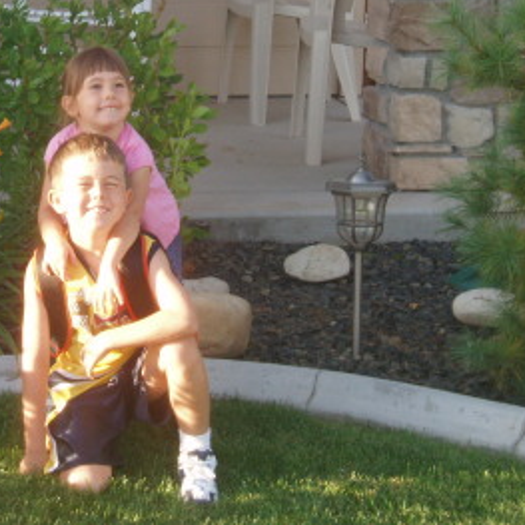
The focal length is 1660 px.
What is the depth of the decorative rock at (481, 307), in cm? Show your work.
Endpoints: (451, 306), (507, 306)
Actual size ≈ 14.8 cm
Size in the image = 507 − 451 = 56 px
Depth = focal length × actual size / size in the image = 1660 × 14.8 / 56 = 438.7 cm
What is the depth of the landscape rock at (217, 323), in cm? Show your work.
Endpoints: (217, 278), (217, 358)
Actual size ≈ 19.9 cm
Size in the image = 358 − 278 = 80 px
Depth = focal length × actual size / size in the image = 1660 × 19.9 / 80 = 412.9 cm
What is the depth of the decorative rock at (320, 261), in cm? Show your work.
Endpoints: (282, 263), (350, 263)
Actual size ≈ 19.8 cm
Size in the image = 350 − 282 = 68 px
Depth = focal length × actual size / size in the image = 1660 × 19.8 / 68 = 483.4 cm
